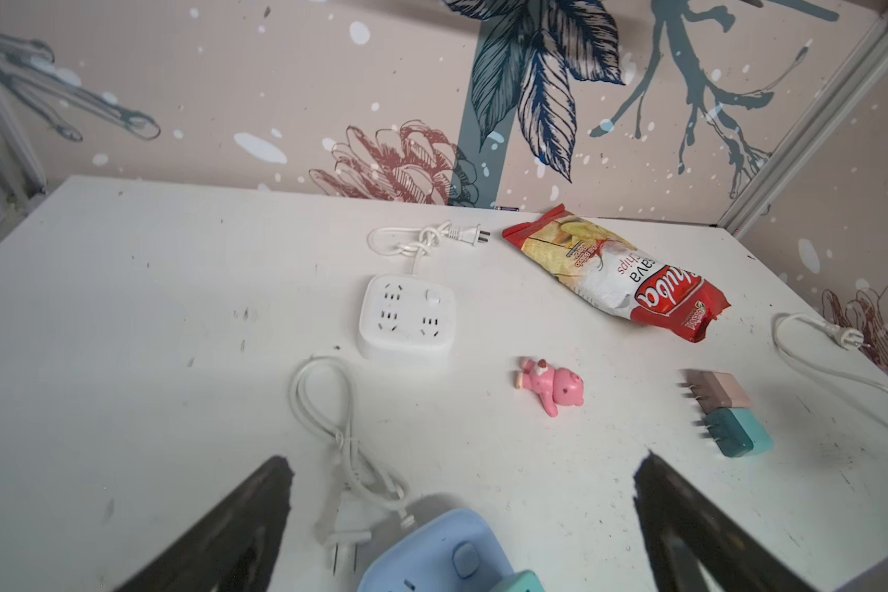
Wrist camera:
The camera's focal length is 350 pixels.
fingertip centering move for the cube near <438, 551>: 1.3 centimetres left, 16.8 centimetres down
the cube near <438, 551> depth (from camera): 22.9 centimetres
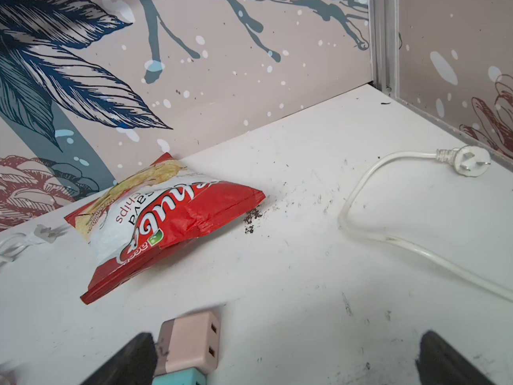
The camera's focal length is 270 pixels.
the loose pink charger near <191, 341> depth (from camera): 21.4 centimetres
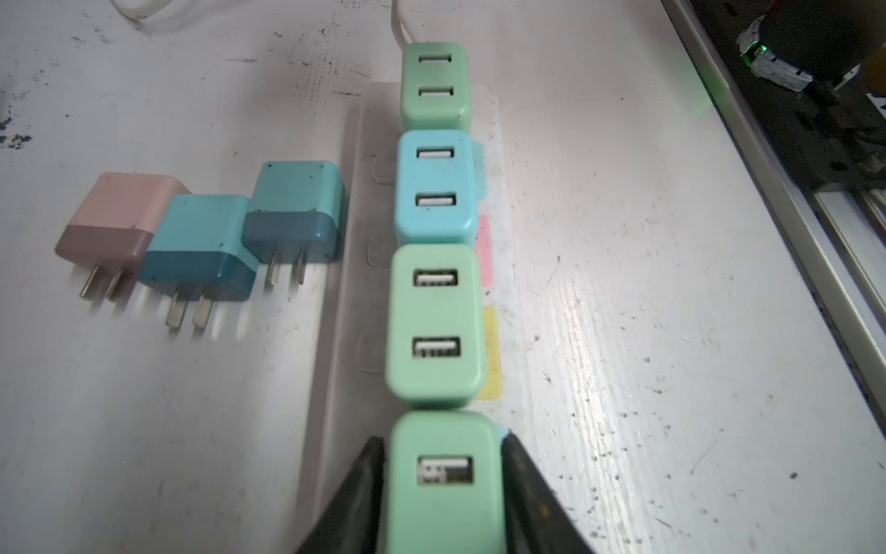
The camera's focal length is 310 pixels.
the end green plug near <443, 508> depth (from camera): 6.6 centimetres
